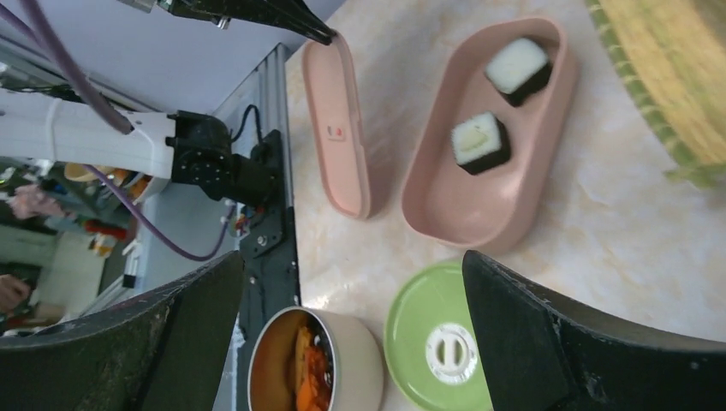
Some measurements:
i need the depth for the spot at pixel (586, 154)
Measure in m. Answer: about 0.268 m
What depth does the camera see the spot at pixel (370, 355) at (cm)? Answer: about 31.4 cm
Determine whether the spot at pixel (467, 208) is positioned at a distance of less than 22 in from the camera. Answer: yes
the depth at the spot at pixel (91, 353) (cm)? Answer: about 6.3 cm
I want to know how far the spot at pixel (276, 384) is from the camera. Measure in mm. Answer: about 356 mm
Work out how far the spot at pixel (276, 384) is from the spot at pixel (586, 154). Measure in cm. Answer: about 33.5 cm
